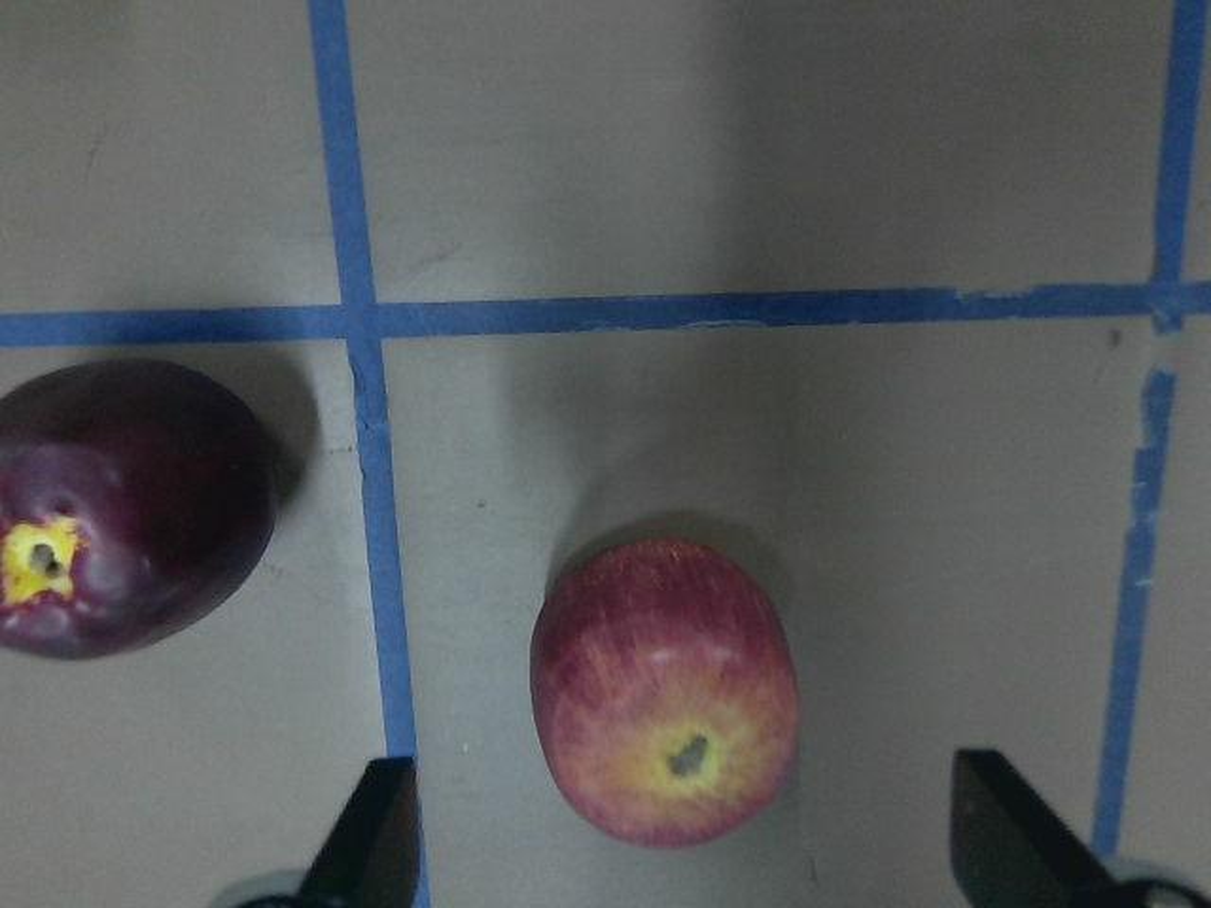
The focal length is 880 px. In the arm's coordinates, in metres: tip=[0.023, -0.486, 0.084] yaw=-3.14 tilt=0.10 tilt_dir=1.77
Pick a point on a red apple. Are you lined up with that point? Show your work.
Red apple: pixel (663, 670)
Where the gripper would land: (656, 634)
Offset right in the image ≈ 0.002 m
Offset up in the image ≈ -0.008 m
Image right, in the arm's axes = (cos(yaw), sin(yaw)) = (cos(-3.14), sin(-3.14)) = (-1.000, -0.002)
Image up, in the arm's axes = (-sin(yaw), cos(yaw)) = (0.002, -1.000)
Move = offset right × image right + offset up × image up = 0.002 × (-1.000, -0.002) + (-0.008) × (0.002, -1.000) = (-0.002, 0.008) m
New position = tip + move = (0.023, -0.486) + (-0.002, 0.008) = (0.021, -0.478) m
Length of the move = √((-0.002)² + 0.008²) = 0.008 m
Lined up (within 0.02 m)? 0.008 < 0.02, so yes
